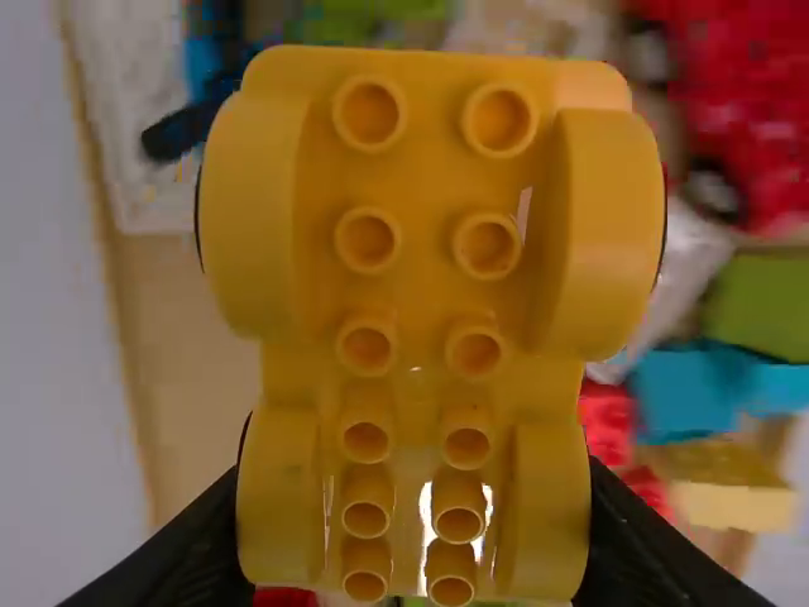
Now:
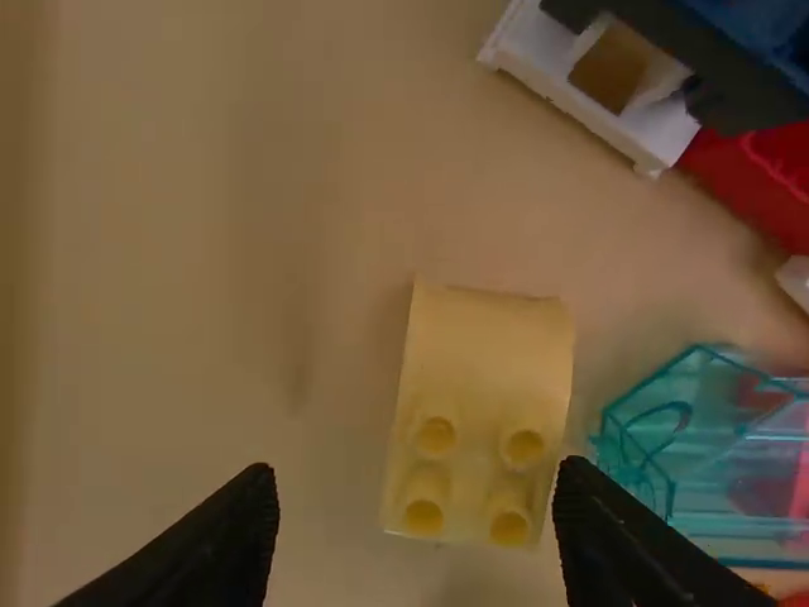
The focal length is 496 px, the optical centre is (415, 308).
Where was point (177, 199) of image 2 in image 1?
[208, 345]
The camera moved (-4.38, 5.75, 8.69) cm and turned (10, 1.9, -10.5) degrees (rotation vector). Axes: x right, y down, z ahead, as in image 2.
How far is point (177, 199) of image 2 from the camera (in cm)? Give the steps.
Same point in image 1: (208, 345)
Lens distortion: small
Corrected for the turn = (208, 345) rotated by (-10, -1.9, 10.5) degrees = (172, 393)
Shift in y = 393 - 199 = 194 px
Pixels from centre = 393 - 308 = 85 px
Depth = (focal length * move down - pixels from centre * move ahead) / shift = (496 * 5.75 - 85 * 8.69) / 194 = (2852 - 738.65) / 194 = 2113.35 / 194 = 10.9 cm
